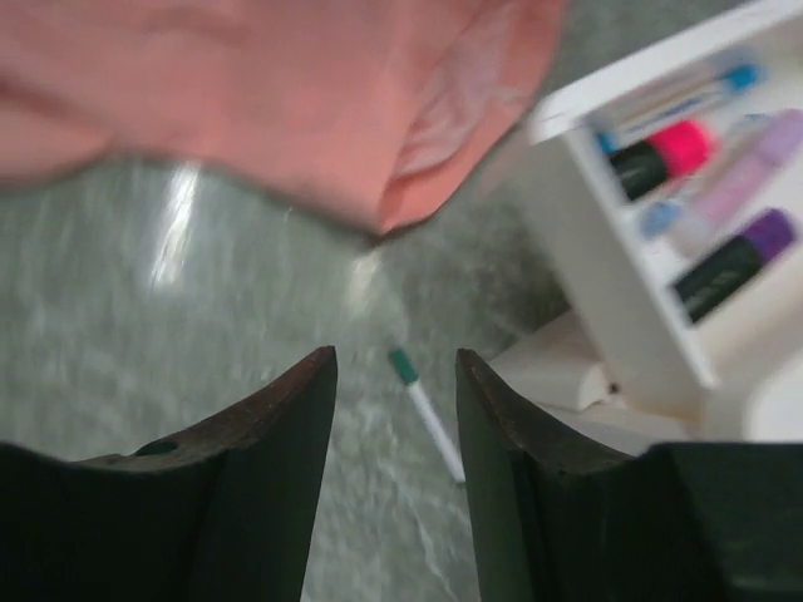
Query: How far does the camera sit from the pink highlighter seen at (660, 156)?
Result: Maybe 10.3 in.
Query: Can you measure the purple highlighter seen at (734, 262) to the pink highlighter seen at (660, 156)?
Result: Best guess: 2.7 in.
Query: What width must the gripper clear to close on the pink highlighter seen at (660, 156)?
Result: It's about 1.1 in across.
